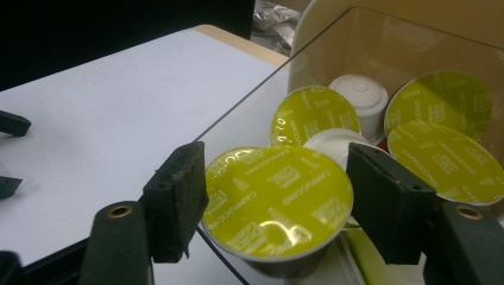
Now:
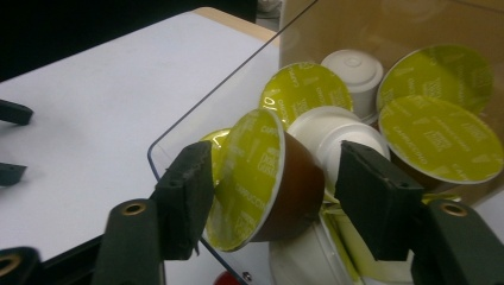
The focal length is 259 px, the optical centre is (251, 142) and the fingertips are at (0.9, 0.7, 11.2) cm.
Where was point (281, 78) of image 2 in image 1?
[293, 100]
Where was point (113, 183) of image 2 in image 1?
[111, 198]
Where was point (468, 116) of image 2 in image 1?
[469, 141]
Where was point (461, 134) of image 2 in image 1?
[466, 158]
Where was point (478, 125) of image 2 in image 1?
[479, 149]
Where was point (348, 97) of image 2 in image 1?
[357, 121]
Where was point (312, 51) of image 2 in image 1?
[319, 75]
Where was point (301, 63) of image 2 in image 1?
[312, 86]
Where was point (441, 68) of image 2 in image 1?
[445, 92]
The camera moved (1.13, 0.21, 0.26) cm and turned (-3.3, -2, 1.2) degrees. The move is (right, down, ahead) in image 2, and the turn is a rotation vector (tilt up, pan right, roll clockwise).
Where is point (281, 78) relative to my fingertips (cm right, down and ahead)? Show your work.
Match in image 1: (293, 100)
Lens distortion: small
Corrected for the turn = (293, 100) rotated by (3.3, 2, -1.2) degrees = (302, 83)
Disparity in x = 302 - 281 = 21 px
Pixels from centre = 302 - 251 = 51 px
Depth = (focal length * move right - pixels from centre * move ahead) / disparity = (259 * 1.13 - 51 * 0.26) / 21 = (292.67 - 13.26) / 21 = 279.41 / 21 = 13.3 cm
Right of the camera = (x - centre x) * depth / focal length = (281 - 251) * 13.3 / 259 = 1.5 cm
Down from the camera = (y - centre y) * depth / focal length = (78 - 142) * 13.3 / 259 = -3.3 cm
From the fingertips = (right, down, depth) - fingertips = (1.5, -3.3, 13.3) - (0.9, 0.7, 11.2) = (0.6, -4.0, 2.1) cm
Between the fingers? no
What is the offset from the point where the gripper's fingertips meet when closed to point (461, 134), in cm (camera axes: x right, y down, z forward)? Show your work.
Match in image 1: (466, 158)
Lens distortion: small
Corrected for the turn = (466, 158) rotated by (3.3, 2, -1.2) degrees = (482, 139)
Disparity in x = 482 - 461 = 21 px
Pixels from centre = 482 - 251 = 231 px
Depth = (focal length * move right - pixels from centre * move ahead) / disparity = (259 * 1.13 - 231 * 0.26) / 21 = (292.67 - 60.06) / 21 = 232.61 / 21 = 11.1 cm
Right of the camera = (x - centre x) * depth / focal length = (461 - 251) * 11.1 / 259 = 9.0 cm
Down from the camera = (y - centre y) * depth / focal length = (134 - 142) * 11.1 / 259 = -0.3 cm
From the fingertips = (right, down, depth) - fingertips = (9.0, -0.3, 11.1) - (0.9, 0.7, 11.2) = (8.1, -1.0, -0.1) cm
Between the fingers? no
